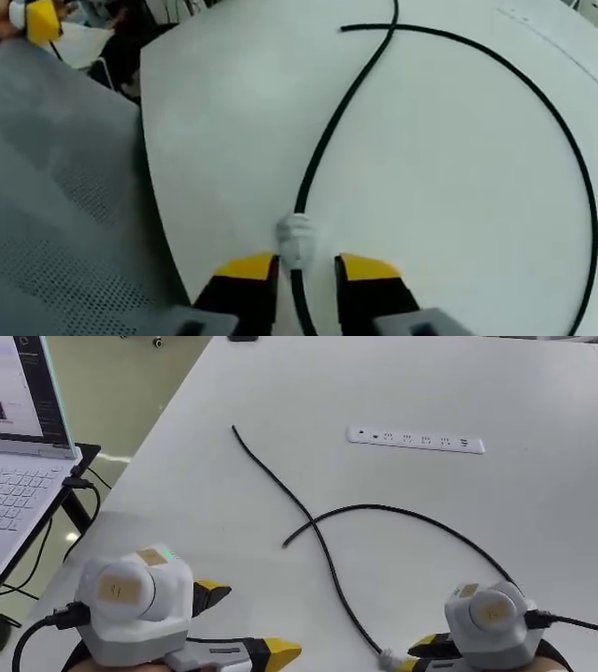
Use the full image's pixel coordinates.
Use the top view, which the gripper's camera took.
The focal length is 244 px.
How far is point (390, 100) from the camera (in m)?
0.195
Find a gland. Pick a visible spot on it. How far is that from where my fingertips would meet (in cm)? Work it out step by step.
Where the fingertips would meet: at (318, 260), depth ≈ 12.5 cm
Gland: at (295, 239), depth ≈ 13.6 cm
Forward = object depth - fingertip depth = 13.6 - 12.5 = 1.1 cm
Right of the fingertips ≈ -1.2 cm
Down from the fingertips ≈ -0.8 cm
Total distance = √(forward² + right² + down²) = √(1.1² + (-1.2)² + (-0.8)²) = 1.8 cm
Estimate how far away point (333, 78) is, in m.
0.222
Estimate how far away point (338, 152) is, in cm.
17.3
